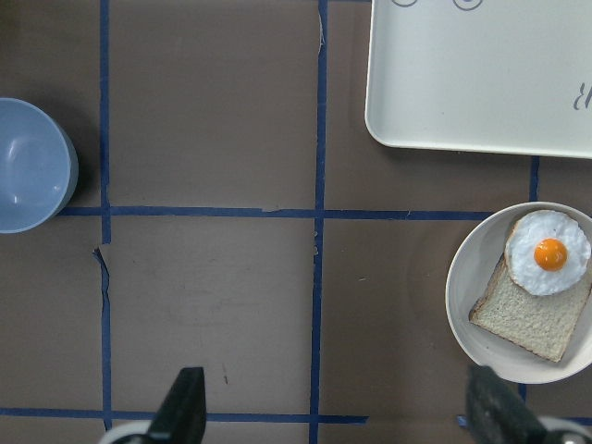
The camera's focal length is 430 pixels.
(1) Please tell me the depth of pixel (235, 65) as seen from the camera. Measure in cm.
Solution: 47.4 centimeters.
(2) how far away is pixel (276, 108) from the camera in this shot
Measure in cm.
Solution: 47.7 centimeters from the camera.
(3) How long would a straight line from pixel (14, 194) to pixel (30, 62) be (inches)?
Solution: Somewhere around 5.8 inches.
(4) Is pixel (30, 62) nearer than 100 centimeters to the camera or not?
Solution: Yes.
